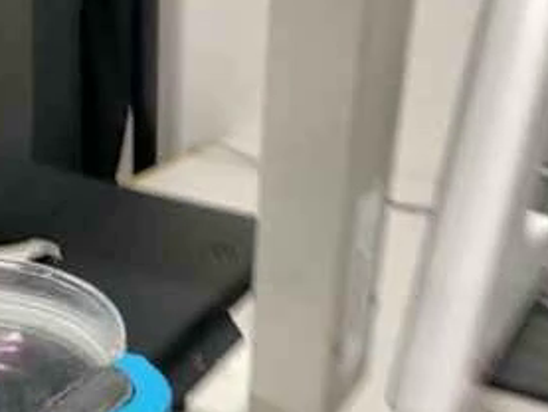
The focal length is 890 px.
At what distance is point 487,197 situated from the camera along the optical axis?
0.254 metres

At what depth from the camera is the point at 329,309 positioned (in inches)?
9.12

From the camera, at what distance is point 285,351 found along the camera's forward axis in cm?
24.0

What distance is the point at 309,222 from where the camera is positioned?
225 millimetres

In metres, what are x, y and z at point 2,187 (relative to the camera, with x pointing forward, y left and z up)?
(0.363, 0.110, 0.008)

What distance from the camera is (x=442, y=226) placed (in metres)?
0.261

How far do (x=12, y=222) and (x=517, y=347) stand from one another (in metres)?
0.189

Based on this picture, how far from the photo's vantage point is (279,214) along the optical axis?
8.96 inches

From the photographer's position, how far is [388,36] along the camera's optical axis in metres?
0.219

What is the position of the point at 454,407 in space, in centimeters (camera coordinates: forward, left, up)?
(26.4, -5.4, -6.0)

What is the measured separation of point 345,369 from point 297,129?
0.243 feet

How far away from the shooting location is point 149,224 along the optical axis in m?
0.336

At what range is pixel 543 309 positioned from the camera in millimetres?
344

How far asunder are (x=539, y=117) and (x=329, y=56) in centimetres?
7.7

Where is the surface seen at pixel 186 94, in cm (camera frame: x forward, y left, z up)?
(103.4, 10.0, 12.7)

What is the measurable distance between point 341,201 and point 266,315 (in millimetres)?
41

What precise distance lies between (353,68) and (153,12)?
33.01 inches
